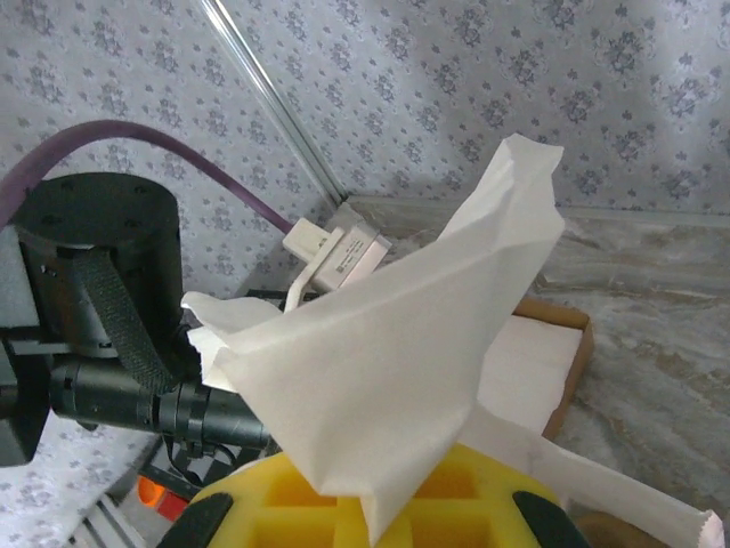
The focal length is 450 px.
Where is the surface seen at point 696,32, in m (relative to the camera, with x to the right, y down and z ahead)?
(0.337, -0.248, 0.452)

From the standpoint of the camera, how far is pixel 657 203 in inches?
24.69

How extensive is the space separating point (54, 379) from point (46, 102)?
585 millimetres

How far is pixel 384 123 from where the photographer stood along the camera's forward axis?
0.789 meters

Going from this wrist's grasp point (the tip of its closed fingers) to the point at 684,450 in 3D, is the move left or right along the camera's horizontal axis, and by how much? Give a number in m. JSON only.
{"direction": "right", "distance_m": 0.311}

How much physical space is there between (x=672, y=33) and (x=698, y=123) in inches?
4.57

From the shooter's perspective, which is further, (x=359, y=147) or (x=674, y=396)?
(x=359, y=147)

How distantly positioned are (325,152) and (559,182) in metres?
0.480

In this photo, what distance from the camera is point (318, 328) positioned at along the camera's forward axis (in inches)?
2.22

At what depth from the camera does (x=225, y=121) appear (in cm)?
81.6

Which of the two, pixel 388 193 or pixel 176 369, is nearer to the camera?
pixel 176 369

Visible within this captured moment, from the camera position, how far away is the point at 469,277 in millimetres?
61

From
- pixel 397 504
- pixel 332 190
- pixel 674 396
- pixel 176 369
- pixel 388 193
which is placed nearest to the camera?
pixel 397 504

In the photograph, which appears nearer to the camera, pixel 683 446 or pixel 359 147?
pixel 683 446

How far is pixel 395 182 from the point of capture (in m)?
0.907

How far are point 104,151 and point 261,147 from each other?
0.953 ft

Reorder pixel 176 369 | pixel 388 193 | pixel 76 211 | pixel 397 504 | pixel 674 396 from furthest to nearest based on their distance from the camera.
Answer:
1. pixel 388 193
2. pixel 674 396
3. pixel 176 369
4. pixel 76 211
5. pixel 397 504

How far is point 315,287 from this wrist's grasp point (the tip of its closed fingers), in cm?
13.7

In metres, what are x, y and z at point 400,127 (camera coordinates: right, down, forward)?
(0.060, -0.256, 0.775)

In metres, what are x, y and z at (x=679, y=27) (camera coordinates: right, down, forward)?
(0.323, -0.255, 0.456)

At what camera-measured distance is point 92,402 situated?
206 mm

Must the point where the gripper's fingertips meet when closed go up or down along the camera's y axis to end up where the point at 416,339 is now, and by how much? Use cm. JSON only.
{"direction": "up", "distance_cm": 2.7}

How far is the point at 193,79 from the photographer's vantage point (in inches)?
29.90

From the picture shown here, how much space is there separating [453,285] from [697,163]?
0.654 metres

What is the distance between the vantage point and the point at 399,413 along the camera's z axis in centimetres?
6.2

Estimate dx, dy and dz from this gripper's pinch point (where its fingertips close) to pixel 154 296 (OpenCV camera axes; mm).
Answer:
(-88, -27, 88)

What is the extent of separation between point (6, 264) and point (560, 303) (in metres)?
0.586
